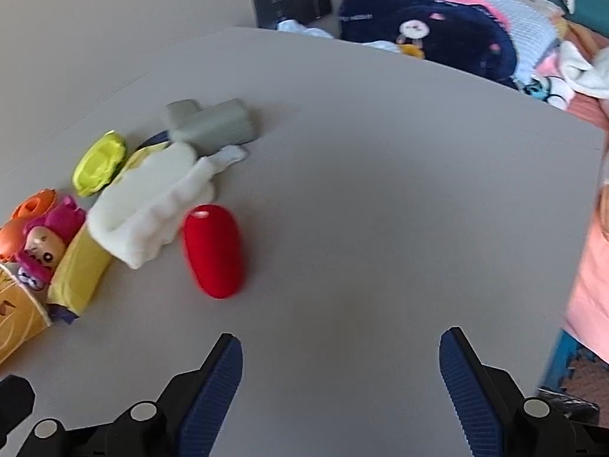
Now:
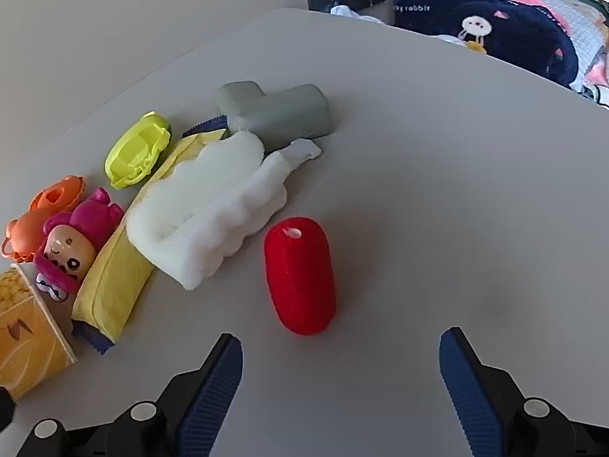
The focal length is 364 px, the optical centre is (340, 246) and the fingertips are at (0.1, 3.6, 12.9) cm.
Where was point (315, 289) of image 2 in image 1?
[219, 258]
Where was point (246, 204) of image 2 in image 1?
[175, 199]
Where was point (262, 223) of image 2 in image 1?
[186, 212]
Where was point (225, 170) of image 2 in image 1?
[163, 174]
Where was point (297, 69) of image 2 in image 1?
[236, 85]
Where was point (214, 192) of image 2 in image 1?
[153, 192]
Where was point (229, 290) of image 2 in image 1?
[166, 268]
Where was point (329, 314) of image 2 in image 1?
[238, 281]
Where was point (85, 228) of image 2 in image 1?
[57, 228]
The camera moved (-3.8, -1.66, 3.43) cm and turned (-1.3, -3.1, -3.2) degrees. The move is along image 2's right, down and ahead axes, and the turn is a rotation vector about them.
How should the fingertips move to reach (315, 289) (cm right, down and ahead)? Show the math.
Same point in image 1: (219, 258)
Lens distortion: small
Without the rotation = (219, 258) rotated by (1.3, 3.1, 3.2) degrees = (240, 243)
Disparity in x = 240 - 315 = -75 px
Pixels from centre = 240 - 340 = -100 px
Depth = (focal length * move right - pixels from centre * move ahead) / disparity = (364 * (-3.8) - (-100) * 3.43) / (-75) = (-1383.2 - (-343)) / (-75) = -1040.2 / (-75) = 13.9 cm
Right of the camera = (x - centre x) * depth / focal length = (315 - 340) * 13.9 / 364 = -1.0 cm
Down from the camera = (y - centre y) * depth / focal length = (289 - 246) * 13.9 / 364 = 1.6 cm
Offset = (right, down, depth) - fingertips = (-1.0, 1.6, 13.9) - (0.1, 3.6, 12.9) = (-1.1, -2.0, 1.0) cm
Between the fingers? maybe
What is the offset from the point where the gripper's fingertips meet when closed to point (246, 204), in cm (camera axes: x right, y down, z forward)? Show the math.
Same point in image 1: (175, 199)
Lens distortion: too large to triangulate
Depth ~ 15.9 cm
Right of the camera ~ -4.3 cm
Down from the camera ~ -1.9 cm
Offset = (right, down, depth) - fingertips = (-4.3, -1.9, 15.9) - (0.1, 3.6, 12.9) = (-4.4, -5.5, 3.0) cm
Between the fingers? no
